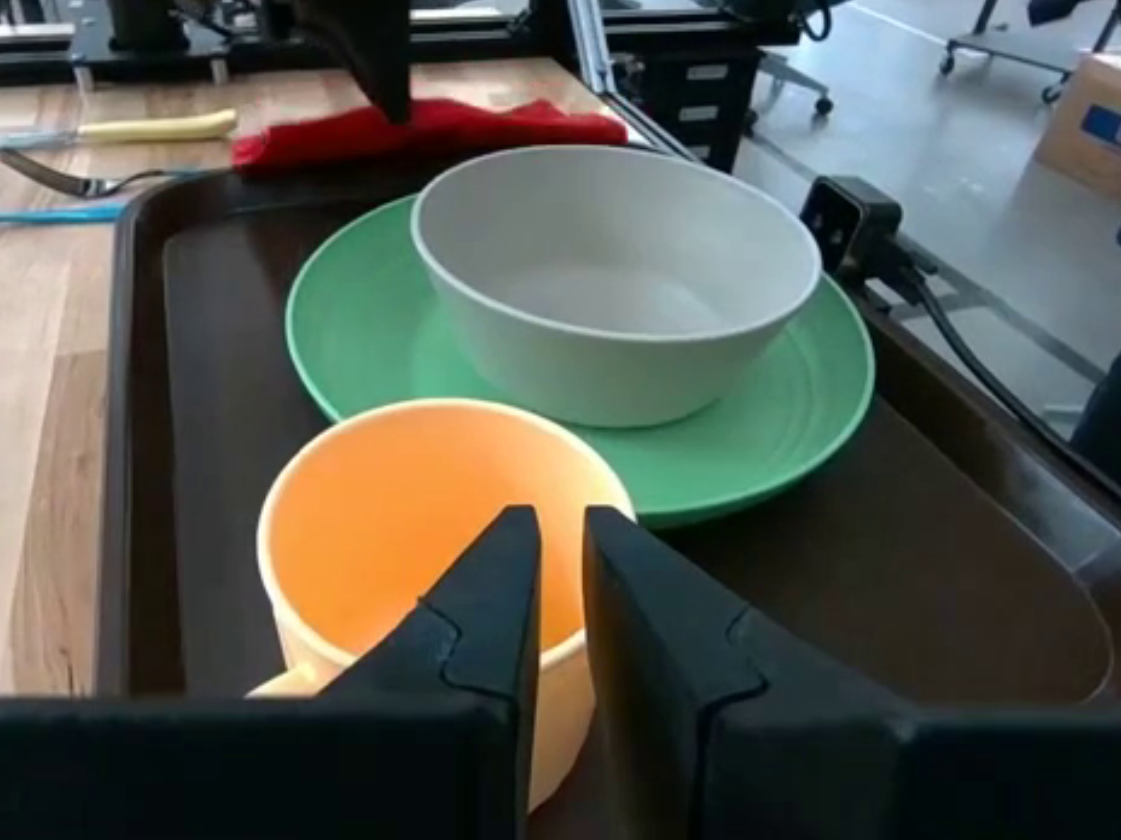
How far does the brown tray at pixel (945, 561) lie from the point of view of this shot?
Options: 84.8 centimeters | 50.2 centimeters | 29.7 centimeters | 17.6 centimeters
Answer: 29.7 centimeters
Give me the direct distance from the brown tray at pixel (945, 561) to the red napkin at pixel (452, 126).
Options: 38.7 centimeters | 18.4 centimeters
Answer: 38.7 centimeters
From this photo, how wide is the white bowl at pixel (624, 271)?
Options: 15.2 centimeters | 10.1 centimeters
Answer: 15.2 centimeters
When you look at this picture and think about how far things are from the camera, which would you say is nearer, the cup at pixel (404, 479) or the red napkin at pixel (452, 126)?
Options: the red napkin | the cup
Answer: the cup
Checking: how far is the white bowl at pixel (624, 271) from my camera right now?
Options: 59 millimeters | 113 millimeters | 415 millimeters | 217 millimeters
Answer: 415 millimeters
